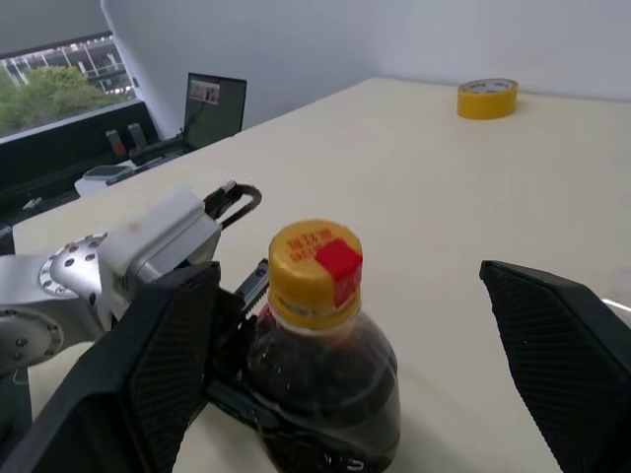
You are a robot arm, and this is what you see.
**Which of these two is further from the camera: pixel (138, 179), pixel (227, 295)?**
pixel (138, 179)

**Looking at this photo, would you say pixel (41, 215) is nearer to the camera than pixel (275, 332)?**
nope

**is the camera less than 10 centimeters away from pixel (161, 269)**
nope

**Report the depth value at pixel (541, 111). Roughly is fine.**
57 centimeters

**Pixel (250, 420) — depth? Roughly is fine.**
17 centimeters

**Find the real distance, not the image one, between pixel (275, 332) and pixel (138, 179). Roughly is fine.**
63 centimeters

